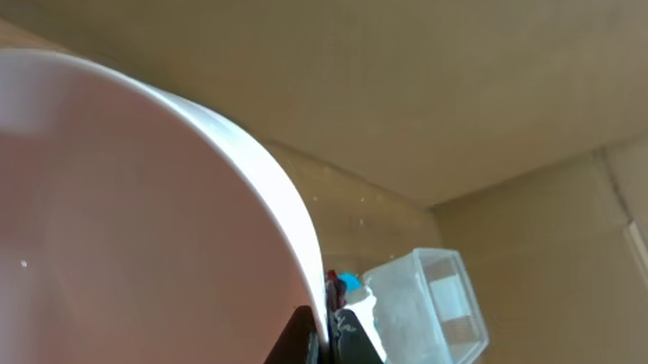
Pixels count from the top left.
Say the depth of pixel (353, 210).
Around 79.0 cm.
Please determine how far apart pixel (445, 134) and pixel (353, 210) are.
Around 20.4 cm.
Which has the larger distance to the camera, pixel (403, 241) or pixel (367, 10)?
Pixel (403, 241).
